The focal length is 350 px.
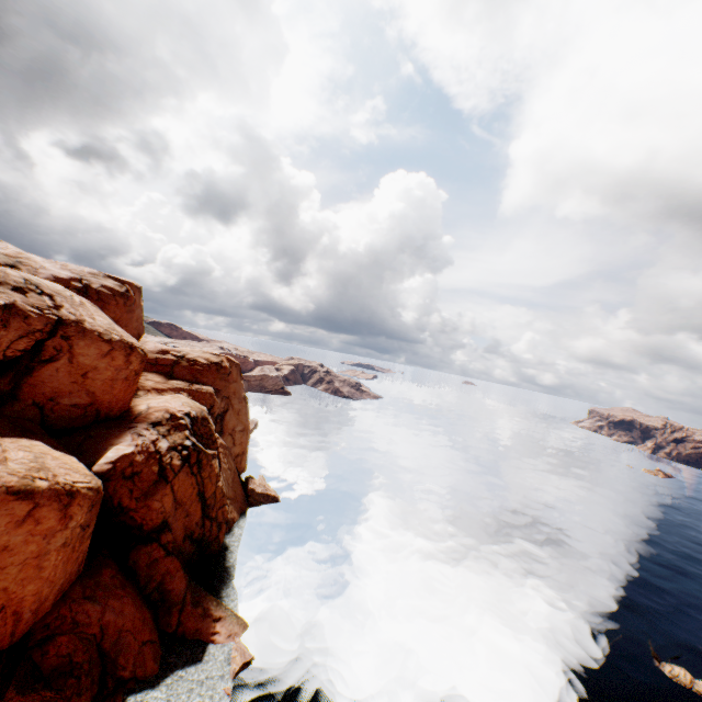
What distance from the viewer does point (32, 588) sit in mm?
20594

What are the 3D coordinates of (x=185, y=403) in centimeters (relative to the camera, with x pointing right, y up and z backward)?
(-1846, -583, -3925)

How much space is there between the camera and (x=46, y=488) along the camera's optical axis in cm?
2159

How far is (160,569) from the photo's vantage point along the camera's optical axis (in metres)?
28.7

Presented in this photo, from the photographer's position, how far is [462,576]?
43156mm

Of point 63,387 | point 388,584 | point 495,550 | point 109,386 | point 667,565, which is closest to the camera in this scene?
point 63,387

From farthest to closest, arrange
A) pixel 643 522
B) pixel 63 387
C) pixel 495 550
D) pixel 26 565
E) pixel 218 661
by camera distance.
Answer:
1. pixel 643 522
2. pixel 495 550
3. pixel 63 387
4. pixel 218 661
5. pixel 26 565

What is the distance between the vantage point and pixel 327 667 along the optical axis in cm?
2823

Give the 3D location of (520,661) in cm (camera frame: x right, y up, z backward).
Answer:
(1556, -2854, -3222)

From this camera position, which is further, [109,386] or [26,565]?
[109,386]

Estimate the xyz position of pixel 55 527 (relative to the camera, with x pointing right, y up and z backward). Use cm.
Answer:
(-1828, -1089, -2170)

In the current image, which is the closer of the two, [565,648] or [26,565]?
[26,565]

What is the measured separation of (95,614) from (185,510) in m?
10.7

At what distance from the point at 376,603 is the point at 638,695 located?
2369 cm

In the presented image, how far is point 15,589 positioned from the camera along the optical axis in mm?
20047

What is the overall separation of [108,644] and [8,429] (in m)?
15.6

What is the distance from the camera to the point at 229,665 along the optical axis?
2683cm

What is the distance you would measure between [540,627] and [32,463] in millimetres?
48021

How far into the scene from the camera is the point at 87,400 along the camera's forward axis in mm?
31844

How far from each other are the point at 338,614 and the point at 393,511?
2431 centimetres

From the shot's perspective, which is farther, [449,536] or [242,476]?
[242,476]

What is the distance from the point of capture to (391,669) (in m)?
29.1

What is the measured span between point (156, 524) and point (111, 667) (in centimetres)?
904
